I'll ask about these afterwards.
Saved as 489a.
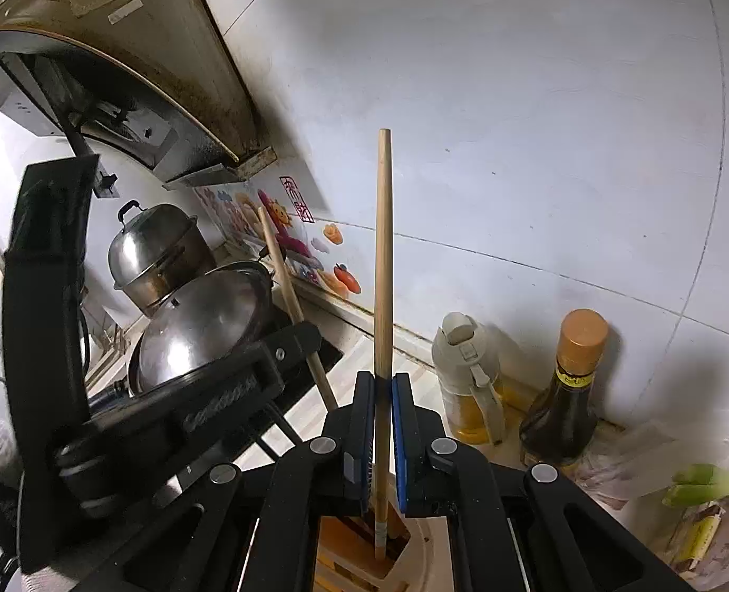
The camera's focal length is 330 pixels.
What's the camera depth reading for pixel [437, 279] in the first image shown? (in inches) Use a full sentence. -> From the lens, pixel [437, 279] in the first image shown is about 13.3 in away.
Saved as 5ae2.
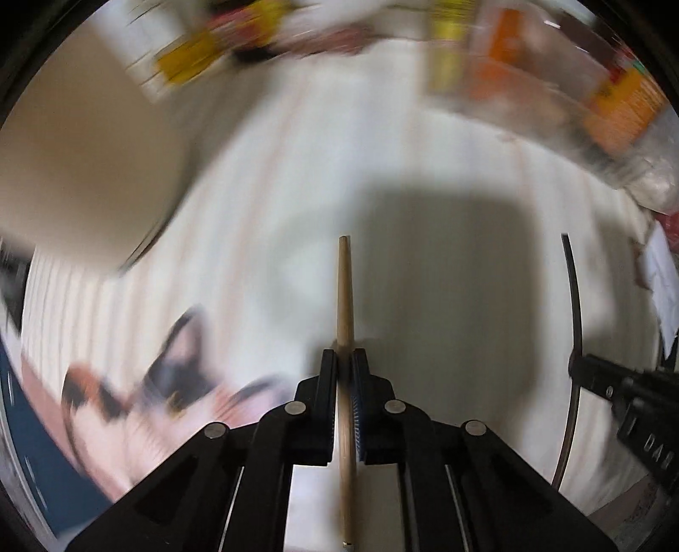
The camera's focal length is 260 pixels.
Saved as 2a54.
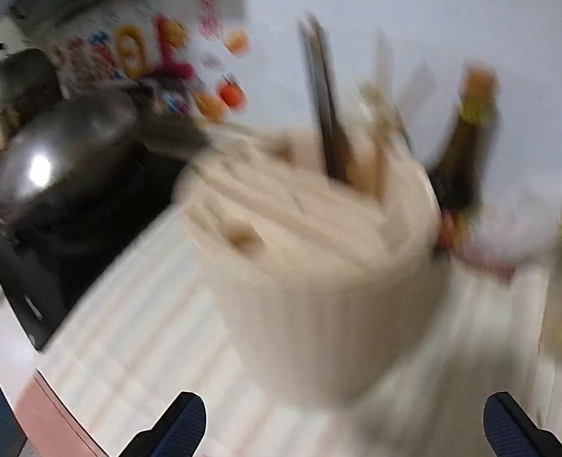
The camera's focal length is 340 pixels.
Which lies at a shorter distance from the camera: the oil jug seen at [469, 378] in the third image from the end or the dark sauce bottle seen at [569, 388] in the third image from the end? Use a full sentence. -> The oil jug seen at [469, 378] in the third image from the end and the dark sauce bottle seen at [569, 388] in the third image from the end differ in depth, and the closer of them is the dark sauce bottle.
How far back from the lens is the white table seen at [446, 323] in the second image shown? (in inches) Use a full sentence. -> Measured from the camera, the white table seen at [446, 323] in the second image shown is 5.0 in away.
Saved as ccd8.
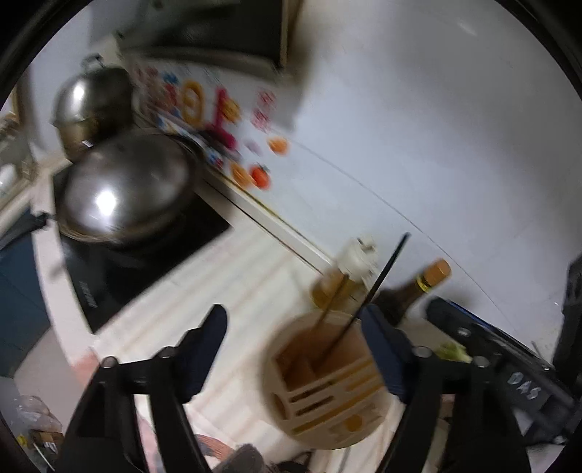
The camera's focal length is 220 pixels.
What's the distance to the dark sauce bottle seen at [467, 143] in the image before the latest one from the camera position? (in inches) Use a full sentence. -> From where the picture was taken, the dark sauce bottle seen at [467, 143] in the image before the latest one is about 11.8 in away.
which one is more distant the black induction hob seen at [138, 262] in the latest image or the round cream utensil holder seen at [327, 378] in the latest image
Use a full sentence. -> Between the black induction hob seen at [138, 262] in the latest image and the round cream utensil holder seen at [327, 378] in the latest image, the greater distance from the camera belongs to the black induction hob.
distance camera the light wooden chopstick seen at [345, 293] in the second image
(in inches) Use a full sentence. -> From the lens, the light wooden chopstick seen at [345, 293] in the second image is about 5.2 in away.
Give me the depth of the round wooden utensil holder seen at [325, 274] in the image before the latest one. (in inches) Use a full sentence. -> The round wooden utensil holder seen at [325, 274] in the image before the latest one sits 5.7 in from the camera.
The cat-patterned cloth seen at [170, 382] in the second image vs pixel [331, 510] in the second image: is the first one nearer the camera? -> no
